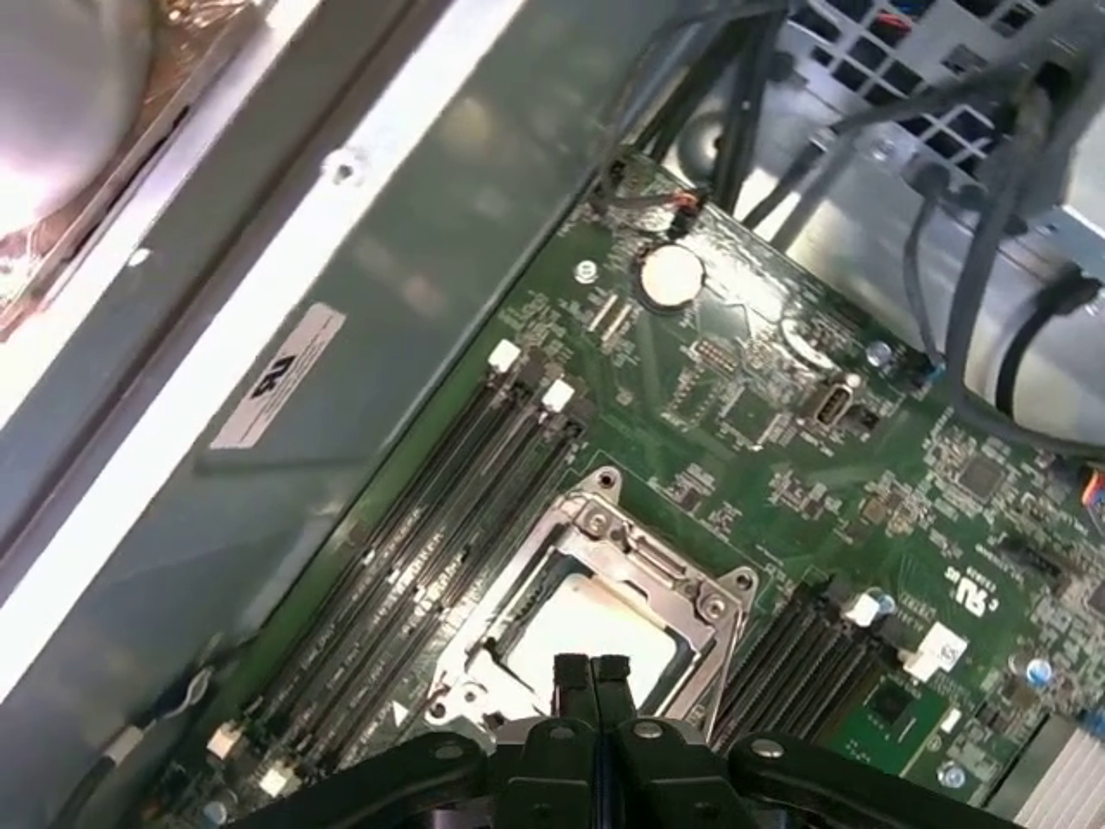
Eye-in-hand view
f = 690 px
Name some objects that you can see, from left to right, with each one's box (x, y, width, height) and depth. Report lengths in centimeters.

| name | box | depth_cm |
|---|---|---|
| green motherboard | [197, 206, 908, 599] | 22.6 |
| white connector | [207, 722, 36, 38] | 20.6 |
| white connector | [259, 762, 40, 36] | 20.6 |
| black memory slot | [268, 378, 234, 320] | 22.4 |
| black memory slot | [280, 394, 245, 343] | 22.4 |
| black memory slot | [295, 413, 244, 340] | 22.4 |
| white connector | [487, 340, 34, 33] | 21.0 |
| white connector | [540, 380, 35, 33] | 20.9 |
| black cable | [594, 0, 197, 209] | 22.8 |
| black cable | [634, 22, 112, 140] | 24.3 |
| black cable | [711, 12, 76, 200] | 23.6 |
| black cable | [903, 164, 48, 204] | 24.0 |
| black cable | [946, 88, 159, 373] | 15.7 |
| black cable | [994, 266, 108, 152] | 23.3 |

